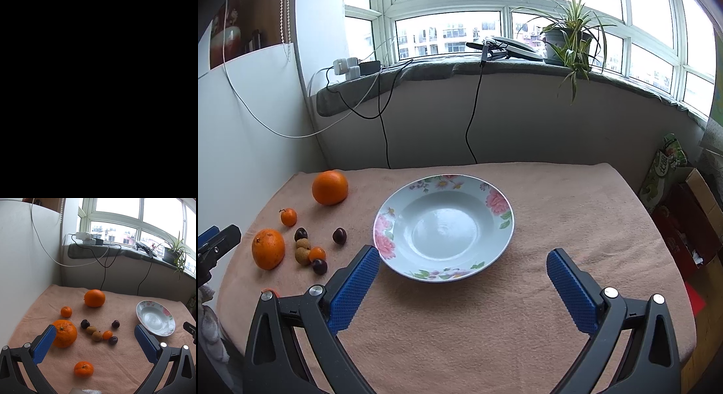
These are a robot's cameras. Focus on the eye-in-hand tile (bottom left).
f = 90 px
<question>Please estimate how far the big orange at <94, 298> lies from the spot at <44, 361>. Measure in millimetres. Number only.</question>
<answer>246</answer>
<question>I'm wondering how far the kumquat at <107, 335> is from the small mandarin at <66, 311>. Measure in millimetres. Number only.</question>
<answer>141</answer>
<question>What's nearer the camera in this picture, the small mandarin at <66, 311> or the pink towel at <112, 360>?</question>
<answer>pink towel</answer>
<question>Is the spot at <44, 361> more in the foreground than the kumquat at <107, 335>?</question>
<answer>Yep.</answer>
<question>The spot at <87, 356> further away than the big orange at <94, 298>?</question>
<answer>Nope.</answer>
